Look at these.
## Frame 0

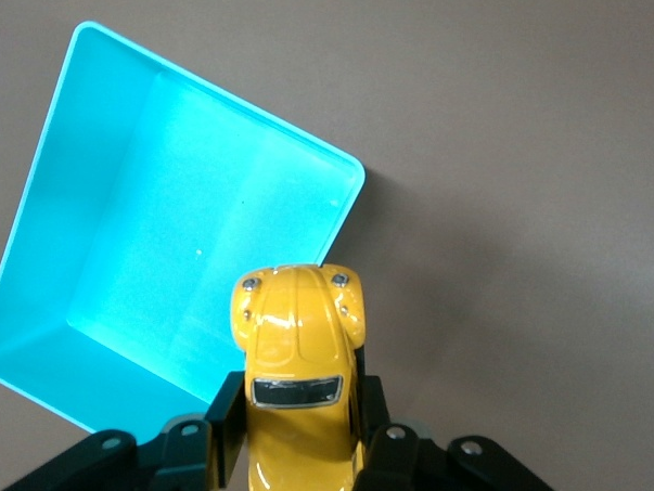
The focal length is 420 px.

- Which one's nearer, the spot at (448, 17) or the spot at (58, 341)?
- the spot at (448, 17)
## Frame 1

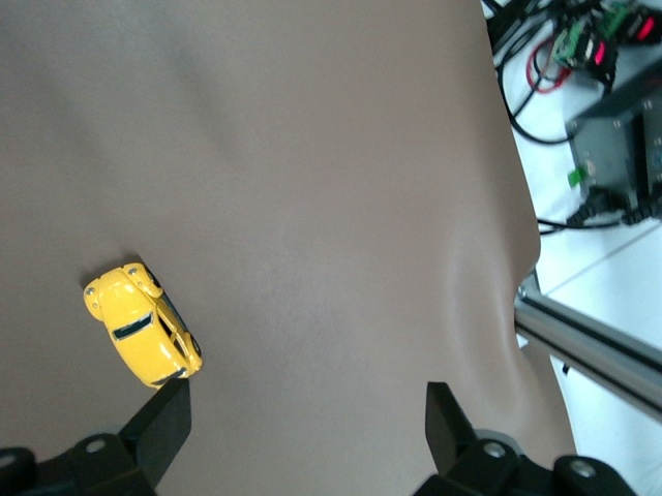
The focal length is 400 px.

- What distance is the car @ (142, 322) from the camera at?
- 29 centimetres
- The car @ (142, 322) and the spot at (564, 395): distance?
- 51 centimetres
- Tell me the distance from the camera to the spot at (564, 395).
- 52 centimetres
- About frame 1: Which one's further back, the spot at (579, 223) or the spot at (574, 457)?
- the spot at (579, 223)
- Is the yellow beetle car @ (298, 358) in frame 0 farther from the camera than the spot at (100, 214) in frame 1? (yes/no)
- no
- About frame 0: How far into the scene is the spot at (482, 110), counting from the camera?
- 38 centimetres
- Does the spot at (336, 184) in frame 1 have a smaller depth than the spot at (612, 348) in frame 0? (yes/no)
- yes
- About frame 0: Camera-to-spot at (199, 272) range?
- 44 centimetres
